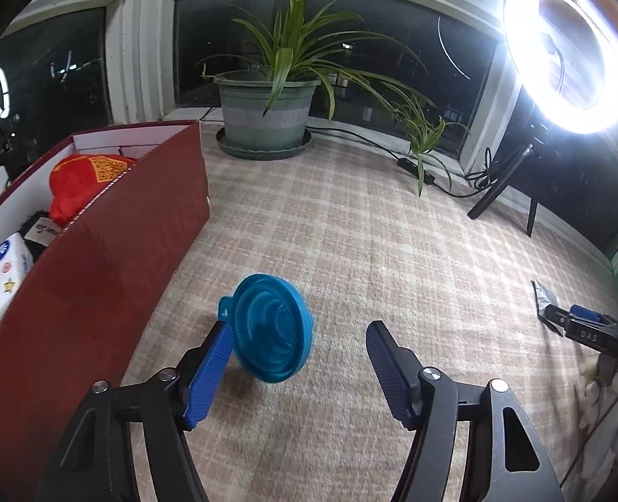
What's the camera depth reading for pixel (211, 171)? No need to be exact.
30 centimeters
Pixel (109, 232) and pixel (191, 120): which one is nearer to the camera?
pixel (109, 232)
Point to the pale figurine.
can't see any pale figurine
